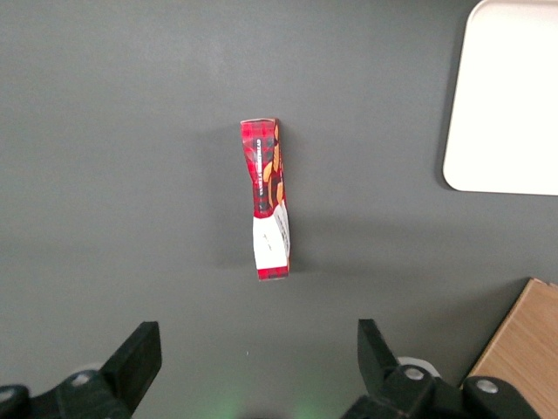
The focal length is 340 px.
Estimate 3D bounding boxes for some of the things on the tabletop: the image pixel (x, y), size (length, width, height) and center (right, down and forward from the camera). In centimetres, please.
- red snack packet: [262, 154]; [20.7, 4.6, 11.5]; [-1.4, -2.0, 48.3] cm

